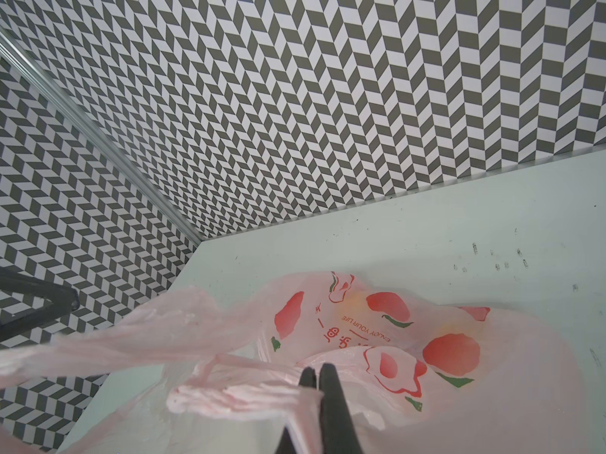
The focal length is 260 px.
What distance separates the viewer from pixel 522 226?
1.166ft

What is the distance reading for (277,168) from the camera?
59.7 cm

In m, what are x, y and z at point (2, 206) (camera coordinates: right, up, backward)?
(-0.650, 0.040, -0.556)

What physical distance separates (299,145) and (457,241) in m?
0.337

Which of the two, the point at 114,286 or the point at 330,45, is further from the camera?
the point at 114,286

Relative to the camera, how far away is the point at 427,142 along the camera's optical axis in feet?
1.519

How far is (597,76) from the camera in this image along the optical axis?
1.123 feet

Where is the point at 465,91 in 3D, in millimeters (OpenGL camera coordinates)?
(251, 196, -398)

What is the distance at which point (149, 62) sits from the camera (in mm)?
520

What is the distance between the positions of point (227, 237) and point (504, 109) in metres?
0.690

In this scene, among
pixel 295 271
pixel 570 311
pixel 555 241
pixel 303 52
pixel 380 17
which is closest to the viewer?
pixel 570 311

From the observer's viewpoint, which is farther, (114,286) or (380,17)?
(114,286)

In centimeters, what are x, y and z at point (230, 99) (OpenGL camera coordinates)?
(-14.5, 24.0, -52.1)

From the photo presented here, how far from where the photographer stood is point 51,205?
627mm

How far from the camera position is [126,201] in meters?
0.778

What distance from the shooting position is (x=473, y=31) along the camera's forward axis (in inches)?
13.90

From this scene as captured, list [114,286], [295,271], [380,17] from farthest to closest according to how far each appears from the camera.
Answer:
[114,286] → [295,271] → [380,17]

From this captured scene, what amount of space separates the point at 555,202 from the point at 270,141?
48.8 cm

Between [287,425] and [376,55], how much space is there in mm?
464

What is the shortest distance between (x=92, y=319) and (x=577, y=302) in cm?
94.8

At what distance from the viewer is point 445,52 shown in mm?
376

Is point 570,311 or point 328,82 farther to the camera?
point 328,82

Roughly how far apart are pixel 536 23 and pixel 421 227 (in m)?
0.284
